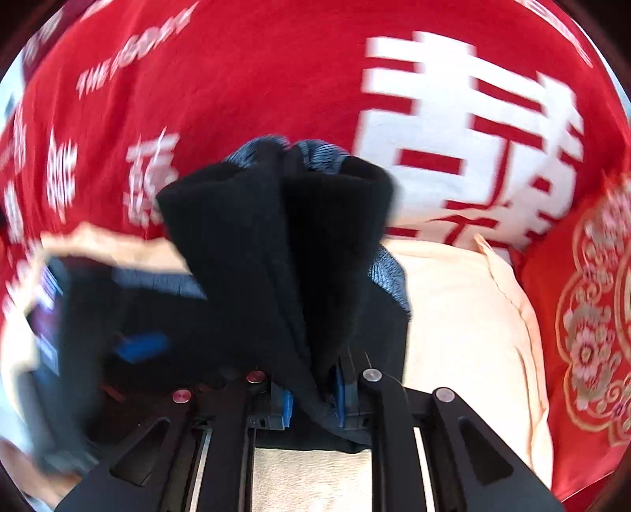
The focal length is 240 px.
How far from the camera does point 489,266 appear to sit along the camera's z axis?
25.7cm

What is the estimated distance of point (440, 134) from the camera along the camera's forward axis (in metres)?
0.185

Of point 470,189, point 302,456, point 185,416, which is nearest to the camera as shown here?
point 185,416

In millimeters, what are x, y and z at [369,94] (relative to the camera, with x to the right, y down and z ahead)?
(53, -157, 174)

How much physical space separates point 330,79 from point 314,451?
12.60 inches

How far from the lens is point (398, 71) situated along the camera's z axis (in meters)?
0.154

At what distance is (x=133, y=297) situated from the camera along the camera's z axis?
9.48 inches

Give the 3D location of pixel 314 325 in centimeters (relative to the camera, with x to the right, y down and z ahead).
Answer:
(0.1, 1.9, 8.0)

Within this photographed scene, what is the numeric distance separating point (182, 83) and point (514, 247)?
1.597 ft

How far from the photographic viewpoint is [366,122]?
193 millimetres

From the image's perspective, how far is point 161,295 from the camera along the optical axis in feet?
0.775

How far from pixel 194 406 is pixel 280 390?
3.0 cm

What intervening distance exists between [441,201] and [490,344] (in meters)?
0.167

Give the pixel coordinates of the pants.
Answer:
(276, 244)

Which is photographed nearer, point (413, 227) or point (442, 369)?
point (442, 369)

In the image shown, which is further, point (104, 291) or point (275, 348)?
point (104, 291)

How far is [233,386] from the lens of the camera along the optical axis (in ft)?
0.236

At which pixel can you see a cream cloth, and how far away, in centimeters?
(465, 315), 22.4 centimeters

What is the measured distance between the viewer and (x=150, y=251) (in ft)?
1.054
